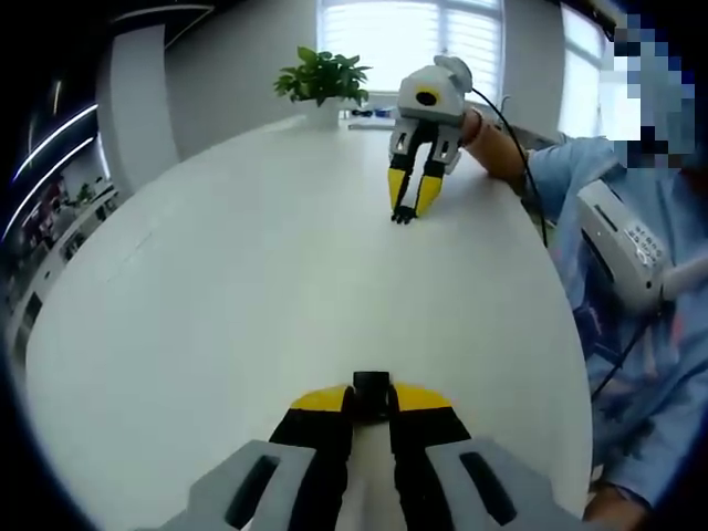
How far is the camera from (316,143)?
0.536 metres

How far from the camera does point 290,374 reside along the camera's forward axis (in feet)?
0.414

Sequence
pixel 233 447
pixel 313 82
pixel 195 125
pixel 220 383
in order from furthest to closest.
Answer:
pixel 195 125 > pixel 313 82 > pixel 220 383 > pixel 233 447

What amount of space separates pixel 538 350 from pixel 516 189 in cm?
34.8

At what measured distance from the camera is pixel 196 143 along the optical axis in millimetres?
1953

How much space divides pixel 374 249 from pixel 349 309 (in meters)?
0.068

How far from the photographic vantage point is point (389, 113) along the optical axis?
0.999 meters

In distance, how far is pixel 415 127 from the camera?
0.227 meters

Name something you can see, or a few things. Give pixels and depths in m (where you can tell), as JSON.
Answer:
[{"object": "smooth white round table", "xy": [221, 288], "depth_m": 0.176}, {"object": "boxy black buckle socket", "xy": [373, 387], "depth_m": 0.107}, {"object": "small leafy potted plant", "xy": [322, 77]}]

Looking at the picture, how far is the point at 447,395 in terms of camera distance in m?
0.115

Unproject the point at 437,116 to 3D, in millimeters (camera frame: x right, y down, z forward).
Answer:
(80, -178, 204)

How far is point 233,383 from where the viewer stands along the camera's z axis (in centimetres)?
11.9

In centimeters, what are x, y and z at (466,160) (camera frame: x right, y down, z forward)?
(22.0, -25.5, 42.8)

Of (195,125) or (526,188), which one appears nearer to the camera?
(526,188)

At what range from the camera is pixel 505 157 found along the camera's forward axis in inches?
12.21

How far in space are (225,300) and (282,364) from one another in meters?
0.081

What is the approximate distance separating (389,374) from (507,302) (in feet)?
0.360

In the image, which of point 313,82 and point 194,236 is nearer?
point 194,236
